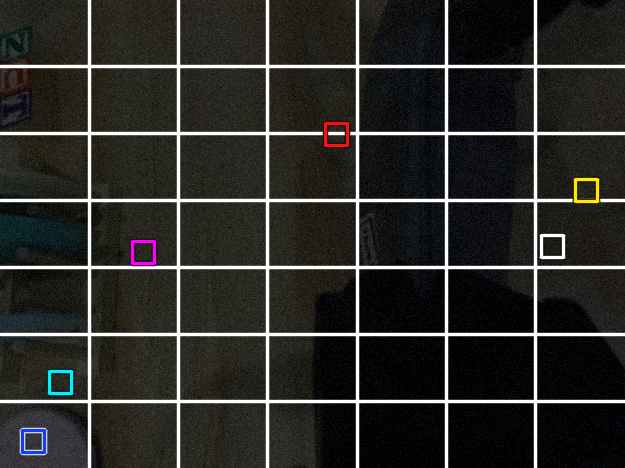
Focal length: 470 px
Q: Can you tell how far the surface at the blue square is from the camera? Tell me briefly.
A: Close to 10.8 inches.
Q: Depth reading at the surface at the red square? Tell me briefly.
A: That's 12.4 inches.
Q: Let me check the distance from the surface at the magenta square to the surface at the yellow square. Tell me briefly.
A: It's about 10.8 inches.
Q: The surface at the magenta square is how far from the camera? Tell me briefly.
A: Depth: 12.4 inches.
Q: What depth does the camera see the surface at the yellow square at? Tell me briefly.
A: About 10.8 inches from the camera.
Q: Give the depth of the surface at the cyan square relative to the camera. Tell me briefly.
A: Estimated at 11.6 inches.
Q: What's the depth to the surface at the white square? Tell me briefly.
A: I'd say 10.5 inches.
